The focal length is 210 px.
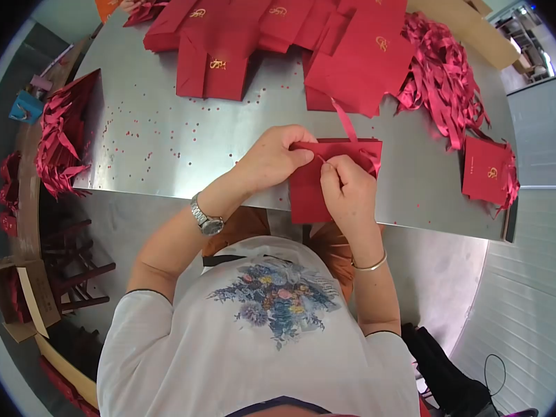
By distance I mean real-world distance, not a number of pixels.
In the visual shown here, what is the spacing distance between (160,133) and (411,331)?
5.370 ft

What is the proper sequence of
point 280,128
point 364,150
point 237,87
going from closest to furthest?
point 280,128, point 364,150, point 237,87

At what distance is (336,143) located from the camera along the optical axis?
278mm

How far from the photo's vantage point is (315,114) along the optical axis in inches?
14.65

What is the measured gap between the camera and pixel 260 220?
0.530 m

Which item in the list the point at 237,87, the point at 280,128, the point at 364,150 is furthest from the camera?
the point at 237,87

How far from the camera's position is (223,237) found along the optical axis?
0.486 metres

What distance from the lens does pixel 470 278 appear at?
1.192 m

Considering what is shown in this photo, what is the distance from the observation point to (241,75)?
311 millimetres

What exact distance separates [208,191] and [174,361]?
0.639ft

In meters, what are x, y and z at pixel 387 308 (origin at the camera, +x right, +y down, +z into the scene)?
(0.180, 0.163, 0.288)

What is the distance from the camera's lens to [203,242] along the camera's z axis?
271 millimetres

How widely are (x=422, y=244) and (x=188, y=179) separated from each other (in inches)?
53.04

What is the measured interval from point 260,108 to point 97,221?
4.930ft

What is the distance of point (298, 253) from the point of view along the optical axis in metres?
0.424

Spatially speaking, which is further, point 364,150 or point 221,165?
point 221,165

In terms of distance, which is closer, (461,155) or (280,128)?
(280,128)

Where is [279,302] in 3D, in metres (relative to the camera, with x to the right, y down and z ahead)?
(0.001, 0.126, 0.265)

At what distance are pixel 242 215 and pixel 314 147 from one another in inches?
10.87

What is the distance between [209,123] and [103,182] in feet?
0.896

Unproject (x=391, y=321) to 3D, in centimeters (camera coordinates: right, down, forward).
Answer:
(19.7, 19.4, 29.2)

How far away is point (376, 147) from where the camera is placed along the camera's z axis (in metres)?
0.284
